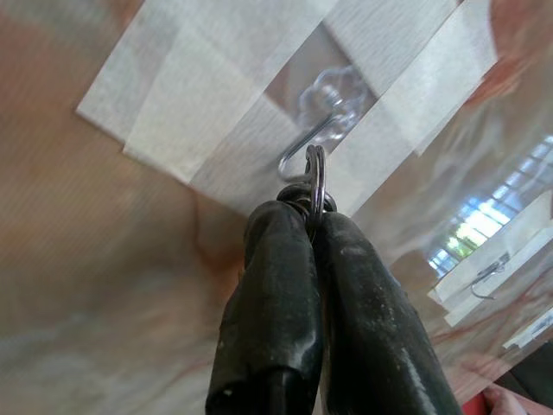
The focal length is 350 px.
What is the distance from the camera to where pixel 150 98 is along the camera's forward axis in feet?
0.277

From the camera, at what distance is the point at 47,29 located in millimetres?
70

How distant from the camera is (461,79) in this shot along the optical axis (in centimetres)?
12.4

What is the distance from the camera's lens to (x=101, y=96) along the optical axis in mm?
80

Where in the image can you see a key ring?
[317,177]

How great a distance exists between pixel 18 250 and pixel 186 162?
4.9 cm

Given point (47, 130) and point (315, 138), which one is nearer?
point (47, 130)

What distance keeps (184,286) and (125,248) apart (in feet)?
0.091

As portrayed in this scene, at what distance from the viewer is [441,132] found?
0.447 feet

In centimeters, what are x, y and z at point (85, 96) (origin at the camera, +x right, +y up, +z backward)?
(-4.3, 2.4, -7.9)

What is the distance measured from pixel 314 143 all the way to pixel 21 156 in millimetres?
79

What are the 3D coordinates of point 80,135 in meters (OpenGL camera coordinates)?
(-0.046, 0.016, -0.083)

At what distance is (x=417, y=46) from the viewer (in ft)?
0.355

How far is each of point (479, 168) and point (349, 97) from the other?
0.304 ft

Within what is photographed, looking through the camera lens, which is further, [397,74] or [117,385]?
[117,385]

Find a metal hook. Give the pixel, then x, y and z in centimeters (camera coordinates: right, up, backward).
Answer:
(295, 149), at (0.7, 1.7, -11.1)

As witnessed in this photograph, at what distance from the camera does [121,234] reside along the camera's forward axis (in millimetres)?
101

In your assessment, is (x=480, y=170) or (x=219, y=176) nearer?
(x=219, y=176)

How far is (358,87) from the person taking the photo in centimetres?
10.9
